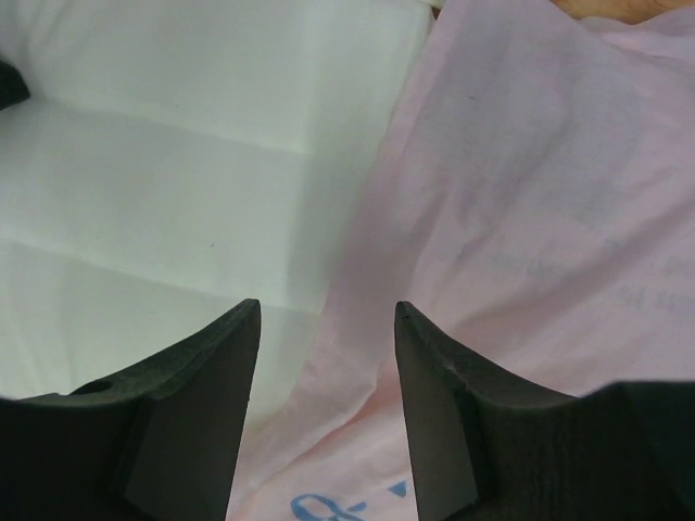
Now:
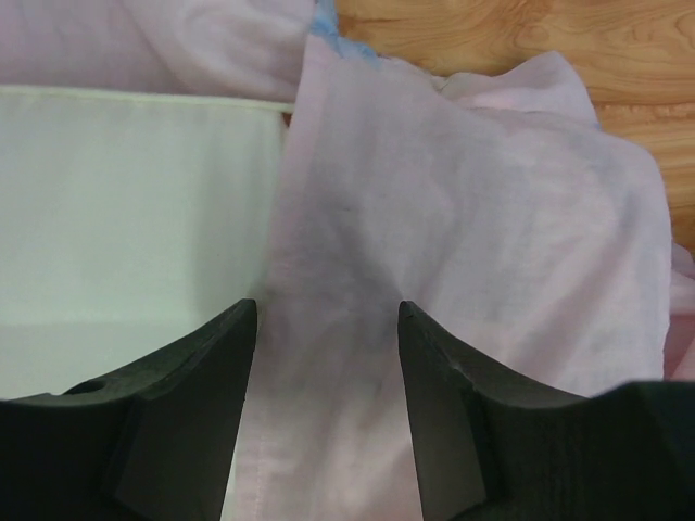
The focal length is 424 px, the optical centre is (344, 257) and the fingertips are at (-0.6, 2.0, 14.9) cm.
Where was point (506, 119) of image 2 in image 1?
[631, 55]
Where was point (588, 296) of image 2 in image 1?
[671, 222]
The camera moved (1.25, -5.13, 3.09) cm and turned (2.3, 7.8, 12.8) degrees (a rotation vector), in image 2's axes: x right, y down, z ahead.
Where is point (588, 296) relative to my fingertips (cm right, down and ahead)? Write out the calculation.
Same point in image 1: (671, 222)
Lens distortion: small
Corrected for the turn = (671, 222) rotated by (-2.3, -7.8, -12.8) degrees = (574, 182)
Parallax in y = 182 - 296 = -114 px
Pixels from centre = 182 - 257 = -75 px
Depth = (focal length · move down - pixels from centre · move ahead) / parallax = (424 · (-5.13) - (-75) · 3.09) / (-114) = (-2175.12 - (-231.75)) / (-114) = -1943.37 / (-114) = 17.0 cm
Right of the camera = (x - centre x) · depth / focal length = (588 - 344) · 17.0 / 424 = 9.8 cm
Down from the camera = (y - centre y) · depth / focal length = (296 - 257) · 17.0 / 424 = 1.6 cm
From the fingertips = (right, down, depth) - fingertips = (9.8, 1.6, 17.0) - (-0.6, 2.0, 14.9) = (10.4, -0.4, 2.1) cm
Between the fingers? no
